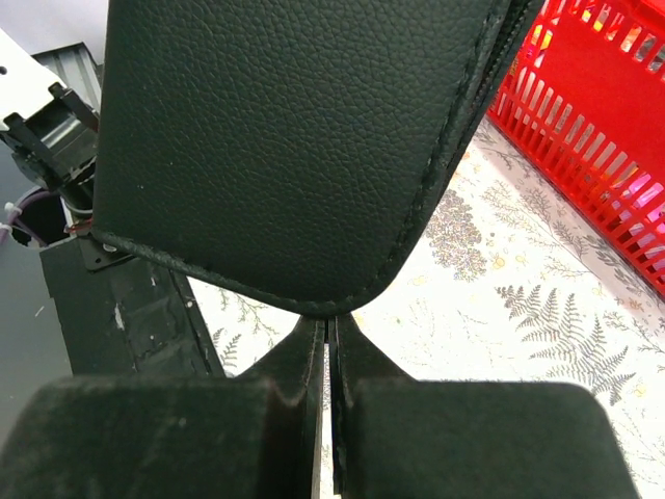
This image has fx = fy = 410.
Q: Which one's nearer, the surface at [301, 55] or the surface at [580, 187]?
A: surface at [301, 55]
Q: Report the depth value at the surface at [149, 79]. Answer in inches. Digits only.
A: 3.7
Q: What's the camera depth reading for the surface at [202, 117]? Answer in inches. Digits only.
A: 3.8
Q: Estimate how far from the lens the surface at [350, 86] is. Answer in inches. Digits only.
A: 3.5
Q: From the camera's point of view, is the surface at [100, 143] more than 5 inches away?
A: no
Q: distance from camera to the surface at [216, 140]? Answer in inches. Digits only.
A: 3.8
Q: How far from the surface at [350, 86] is the surface at [100, 143]? Answer in inches. Digits only.
A: 2.6
